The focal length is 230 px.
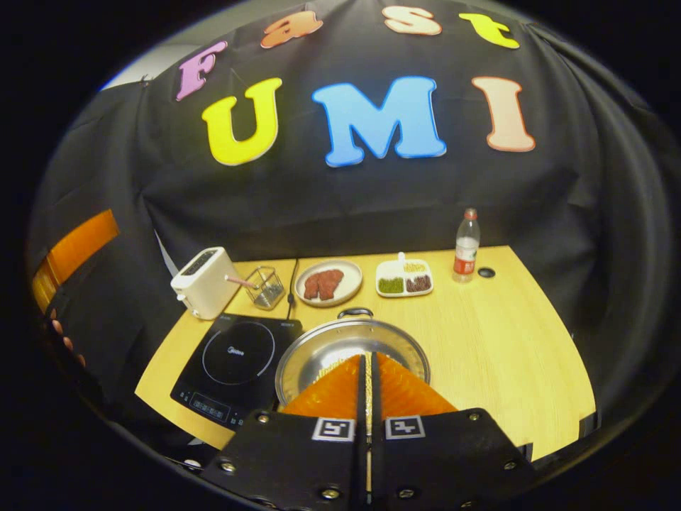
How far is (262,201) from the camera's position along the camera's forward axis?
0.74 metres

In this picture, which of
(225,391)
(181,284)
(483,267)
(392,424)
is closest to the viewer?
(392,424)

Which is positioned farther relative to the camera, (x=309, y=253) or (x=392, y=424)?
(x=309, y=253)

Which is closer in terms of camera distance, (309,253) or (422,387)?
(422,387)

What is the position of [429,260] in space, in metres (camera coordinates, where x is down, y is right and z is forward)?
(0.017, 0.295, 0.714)

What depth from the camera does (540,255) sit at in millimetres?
577

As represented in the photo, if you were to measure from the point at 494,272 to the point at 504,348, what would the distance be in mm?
301

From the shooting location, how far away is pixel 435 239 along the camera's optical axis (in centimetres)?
70.0

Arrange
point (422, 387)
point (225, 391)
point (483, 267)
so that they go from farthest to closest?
point (483, 267)
point (225, 391)
point (422, 387)

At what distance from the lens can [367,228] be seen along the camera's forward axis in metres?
0.73

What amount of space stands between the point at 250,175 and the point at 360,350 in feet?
2.25

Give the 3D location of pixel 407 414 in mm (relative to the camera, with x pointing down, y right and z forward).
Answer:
(76, 26, 71)

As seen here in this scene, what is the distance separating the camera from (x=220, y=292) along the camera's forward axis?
640mm

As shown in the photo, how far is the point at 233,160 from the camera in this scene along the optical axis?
64.4 cm

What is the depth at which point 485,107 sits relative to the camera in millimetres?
417

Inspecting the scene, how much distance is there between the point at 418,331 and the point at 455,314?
0.11 metres

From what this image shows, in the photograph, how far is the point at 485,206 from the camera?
0.59 meters

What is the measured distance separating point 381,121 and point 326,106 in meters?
0.17

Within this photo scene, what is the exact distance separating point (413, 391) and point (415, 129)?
66.7 cm

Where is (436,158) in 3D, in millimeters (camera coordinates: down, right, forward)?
(-318, 267, 554)

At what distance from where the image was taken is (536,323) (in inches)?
14.66

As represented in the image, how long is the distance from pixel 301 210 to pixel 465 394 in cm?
73.2

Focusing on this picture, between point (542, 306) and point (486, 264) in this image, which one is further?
point (486, 264)
